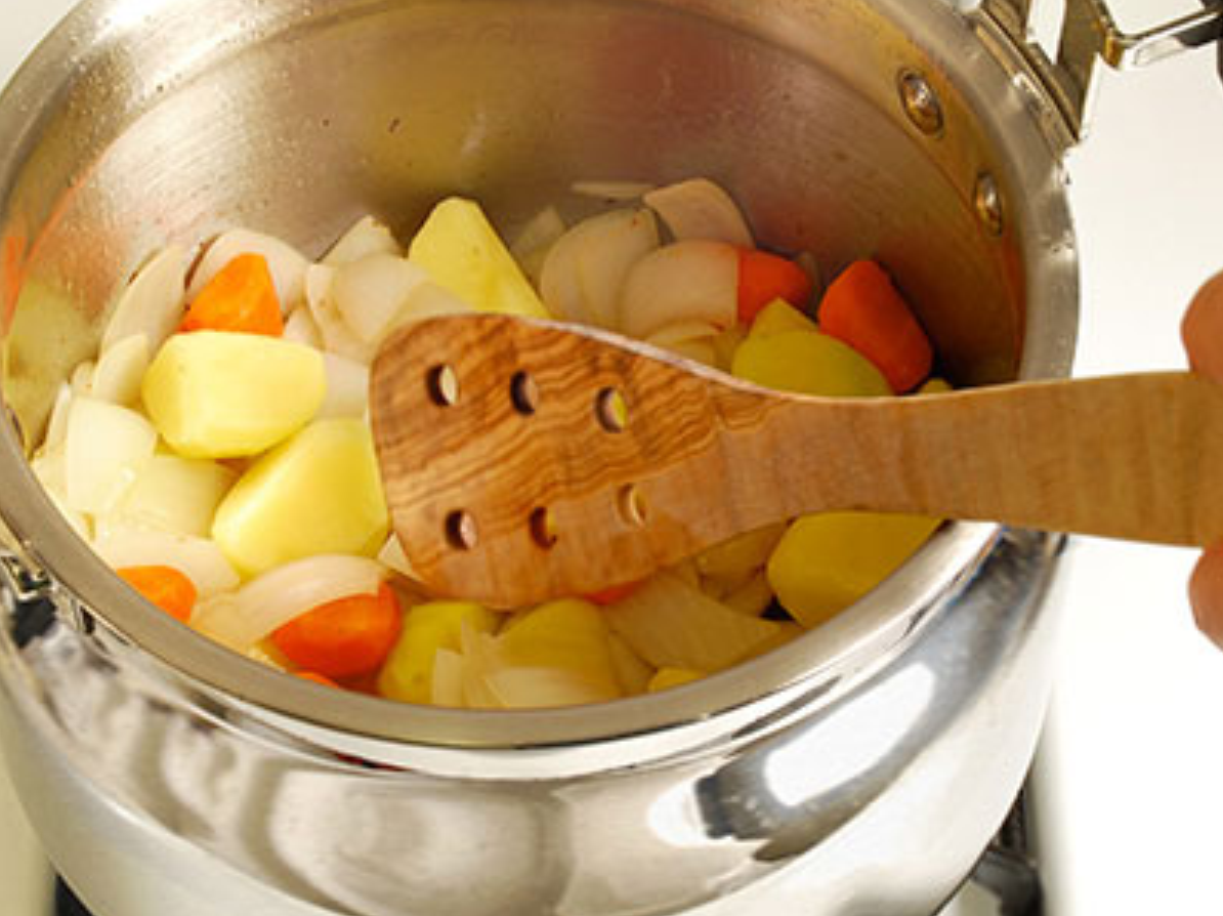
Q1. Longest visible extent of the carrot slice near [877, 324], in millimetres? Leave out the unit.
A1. 30

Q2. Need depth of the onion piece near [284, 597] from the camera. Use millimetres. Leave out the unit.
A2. 676

